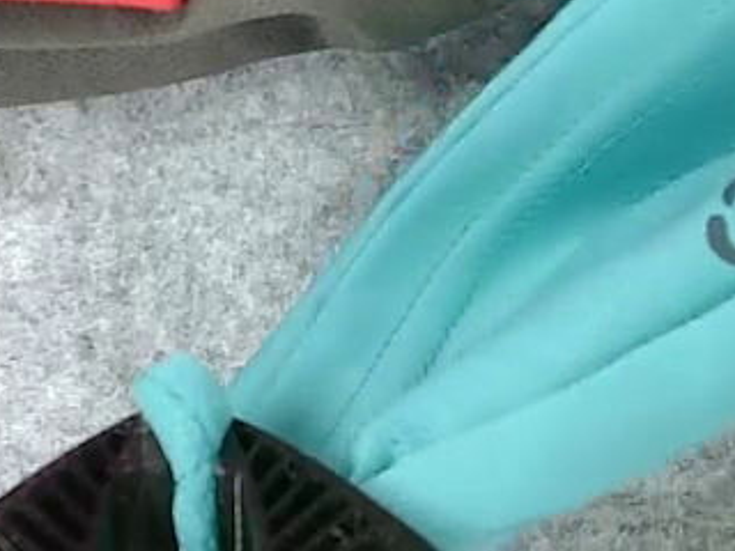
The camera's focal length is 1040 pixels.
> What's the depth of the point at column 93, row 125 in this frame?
around 17.6 cm
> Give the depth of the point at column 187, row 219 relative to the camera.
around 18.1 cm
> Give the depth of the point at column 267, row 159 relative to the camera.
around 17.9 cm
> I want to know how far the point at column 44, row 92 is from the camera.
around 16.9 cm
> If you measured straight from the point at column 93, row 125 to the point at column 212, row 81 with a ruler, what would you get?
around 2.2 cm
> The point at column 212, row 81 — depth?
around 17.6 cm
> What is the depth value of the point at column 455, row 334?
around 15.3 cm
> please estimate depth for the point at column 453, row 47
around 17.5 cm
